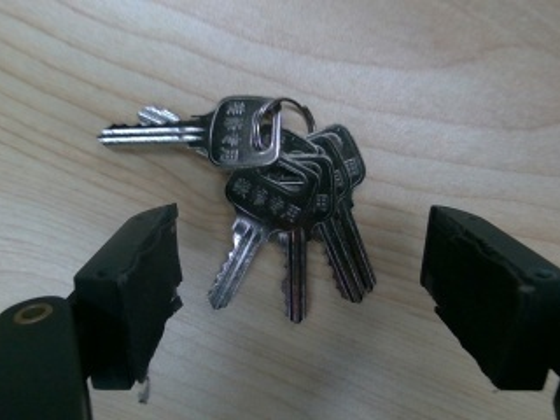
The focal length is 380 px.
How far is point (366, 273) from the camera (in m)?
0.113
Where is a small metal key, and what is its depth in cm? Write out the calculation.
Location: (233, 135)
Edges: (102, 133), (279, 133)
Apparent span = 279 - 102 = 177 px
Actual span ≈ 4.8 cm
Depth = focal length × actual span / apparent span = 380 × 4.8 / 177 = 10.3 cm
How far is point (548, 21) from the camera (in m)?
0.105
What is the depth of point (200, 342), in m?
0.118
